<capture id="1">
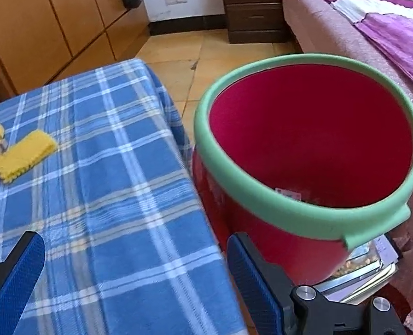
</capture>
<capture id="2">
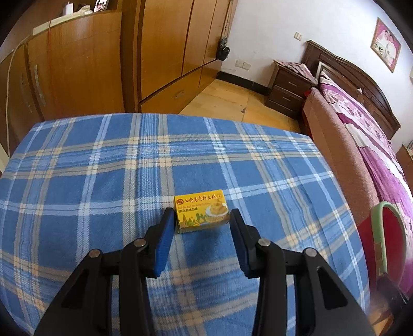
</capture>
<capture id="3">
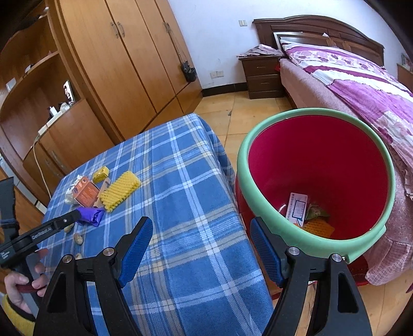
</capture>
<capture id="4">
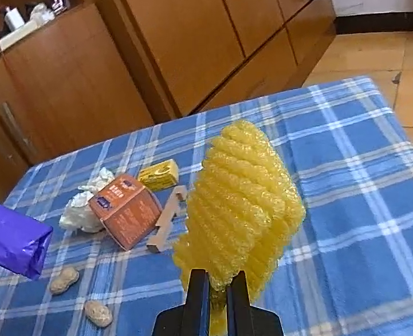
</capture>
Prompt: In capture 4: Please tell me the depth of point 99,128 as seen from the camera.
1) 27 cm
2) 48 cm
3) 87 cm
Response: 3

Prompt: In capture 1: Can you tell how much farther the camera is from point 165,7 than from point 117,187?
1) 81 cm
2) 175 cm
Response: 2

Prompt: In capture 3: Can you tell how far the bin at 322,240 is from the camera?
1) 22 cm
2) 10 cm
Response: 2

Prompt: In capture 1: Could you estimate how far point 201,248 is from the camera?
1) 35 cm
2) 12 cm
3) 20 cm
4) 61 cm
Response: 3

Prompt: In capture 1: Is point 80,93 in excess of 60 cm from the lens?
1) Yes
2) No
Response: 2

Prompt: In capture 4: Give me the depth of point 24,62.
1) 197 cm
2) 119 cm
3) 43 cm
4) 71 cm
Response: 4

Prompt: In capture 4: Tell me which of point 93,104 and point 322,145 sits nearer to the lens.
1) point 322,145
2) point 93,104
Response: 1

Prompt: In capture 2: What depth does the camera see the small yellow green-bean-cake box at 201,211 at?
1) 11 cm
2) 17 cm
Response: 1

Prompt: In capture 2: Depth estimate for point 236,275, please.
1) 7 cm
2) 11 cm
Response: 2

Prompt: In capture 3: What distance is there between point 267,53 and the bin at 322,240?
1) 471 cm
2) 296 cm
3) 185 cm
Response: 3

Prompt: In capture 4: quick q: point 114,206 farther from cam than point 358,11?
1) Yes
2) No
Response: 2

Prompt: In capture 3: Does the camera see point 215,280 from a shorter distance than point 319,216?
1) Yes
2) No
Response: 1

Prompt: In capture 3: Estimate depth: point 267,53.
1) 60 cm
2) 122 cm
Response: 2

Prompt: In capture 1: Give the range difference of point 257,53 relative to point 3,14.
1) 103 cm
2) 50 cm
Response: 1

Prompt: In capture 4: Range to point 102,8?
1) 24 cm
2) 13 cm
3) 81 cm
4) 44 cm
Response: 3

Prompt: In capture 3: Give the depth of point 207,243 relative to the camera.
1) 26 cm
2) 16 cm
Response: 2

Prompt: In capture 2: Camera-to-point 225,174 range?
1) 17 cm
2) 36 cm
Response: 1

